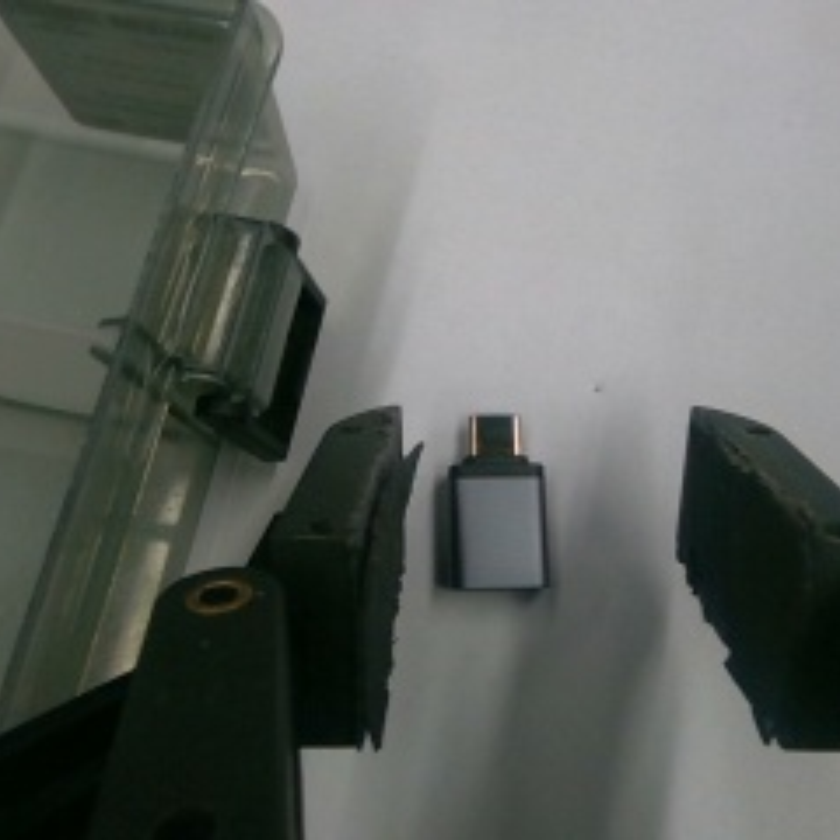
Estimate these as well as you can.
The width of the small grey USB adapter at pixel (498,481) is 1.4cm.
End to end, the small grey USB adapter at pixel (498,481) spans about 2.6cm.
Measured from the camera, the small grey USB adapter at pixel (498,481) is 11.4cm away.
